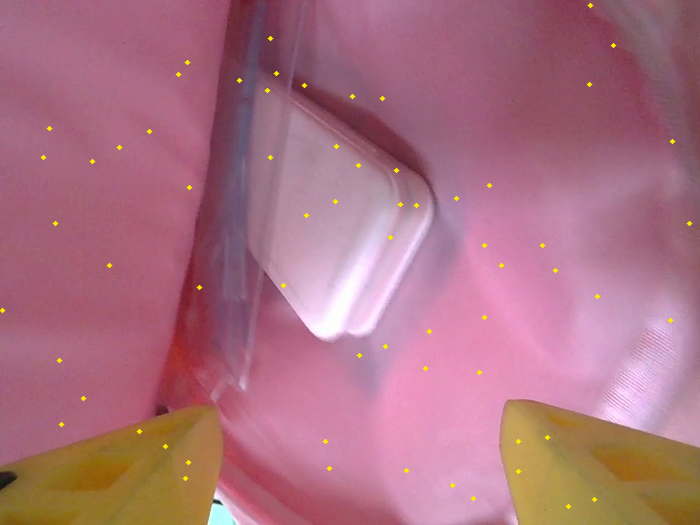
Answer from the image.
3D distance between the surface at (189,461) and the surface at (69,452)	1.9cm
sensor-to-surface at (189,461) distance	7.8cm
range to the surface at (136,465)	6.6cm
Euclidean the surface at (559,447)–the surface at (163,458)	6.3cm
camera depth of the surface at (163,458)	6.9cm
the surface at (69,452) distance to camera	7.0cm
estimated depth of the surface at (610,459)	6.9cm
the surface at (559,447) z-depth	6.9cm
